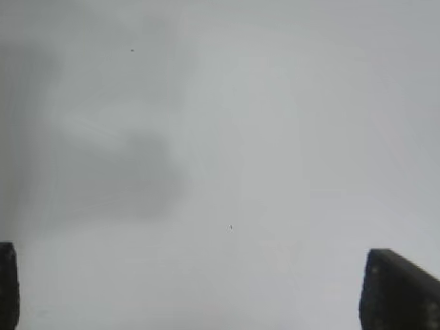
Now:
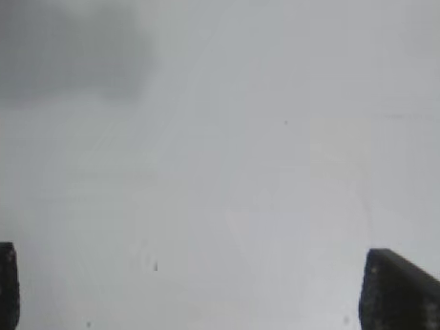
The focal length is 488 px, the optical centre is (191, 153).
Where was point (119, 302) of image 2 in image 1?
[158, 105]
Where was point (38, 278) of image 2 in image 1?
[66, 76]
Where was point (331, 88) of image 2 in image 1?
out of view
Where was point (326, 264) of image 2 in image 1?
[406, 59]
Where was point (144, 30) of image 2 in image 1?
out of view
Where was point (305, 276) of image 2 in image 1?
[380, 73]
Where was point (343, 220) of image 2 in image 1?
[427, 5]
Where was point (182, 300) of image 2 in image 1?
[232, 103]
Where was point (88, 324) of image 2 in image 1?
[122, 131]
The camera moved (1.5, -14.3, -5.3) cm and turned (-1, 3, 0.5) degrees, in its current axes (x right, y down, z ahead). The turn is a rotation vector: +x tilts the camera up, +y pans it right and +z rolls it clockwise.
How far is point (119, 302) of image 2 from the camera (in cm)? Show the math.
Match in image 1: (158, 105)
Lens distortion: small
Without the rotation = (158, 105) rotated by (1, -3, -0.5) degrees = (132, 97)
Shift in y = 97 - 302 = -205 px
Pixels from centre = 97 - 153 = -56 px
Depth = (focal length · move down - pixels from centre · move ahead) / shift = (488 · (-14.3) - (-56) · (-5.3)) / (-205) = (-6978.4 - 296.8) / (-205) = -7275.2 / (-205) = 35.5 cm
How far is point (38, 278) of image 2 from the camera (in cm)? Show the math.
Match in image 1: (66, 76)
Lens distortion: small
Without the rotation = (66, 76) rotated by (1, -3, -0.5) degrees = (37, 67)
Shift in y = 67 - 278 = -211 px
Pixels from centre = 67 - 153 = -86 px
Depth = (focal length · move down - pixels from centre · move ahead) / shift = (488 · (-14.3) - (-86) · (-5.3)) / (-211) = (-6978.4 - 455.8) / (-211) = -7434.2 / (-211) = 35.2 cm
